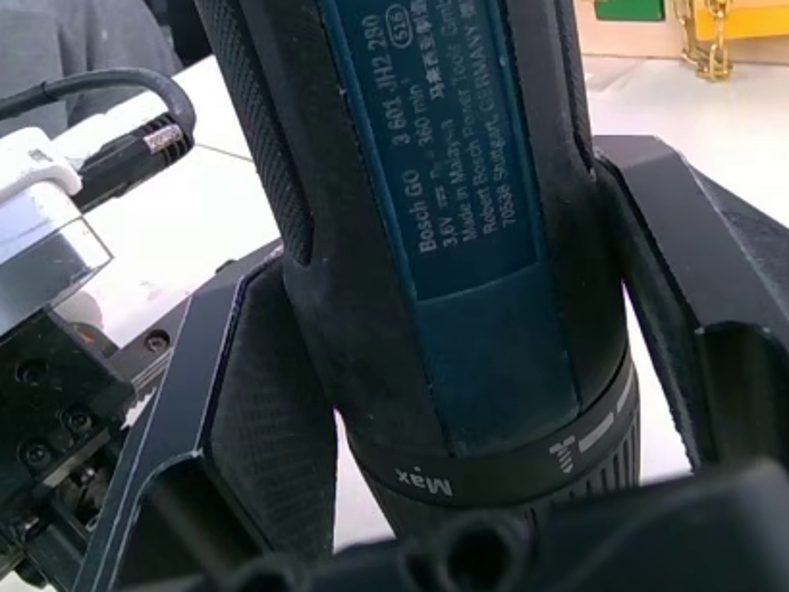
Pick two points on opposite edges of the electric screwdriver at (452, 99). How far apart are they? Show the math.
Real span ≈ 3.1 cm
Endpoints: (248, 134), (583, 78)
Apparent span = √((583 − 248)² + (134 − 78)²) = 340 px
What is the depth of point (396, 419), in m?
0.08
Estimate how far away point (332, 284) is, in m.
0.07
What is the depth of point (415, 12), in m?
0.06
